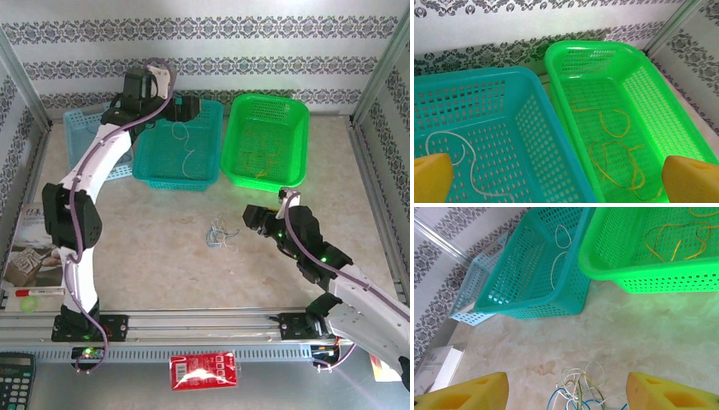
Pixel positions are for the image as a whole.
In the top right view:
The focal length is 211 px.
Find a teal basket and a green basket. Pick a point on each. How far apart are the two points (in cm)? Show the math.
Teal basket: pixel (521, 73), depth ≈ 34.1 cm
Green basket: pixel (602, 47), depth ≈ 47.0 cm
Gap across the image ≈ 17.3 cm
Depth gap = 47.0 − 34.1 = 12.9 cm
Total distance = √(gap across the image² + depth gap²) = √(17.3² + 12.9²) = 21.6 cm
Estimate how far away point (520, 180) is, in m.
0.34
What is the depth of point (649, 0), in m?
0.50
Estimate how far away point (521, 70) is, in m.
0.34
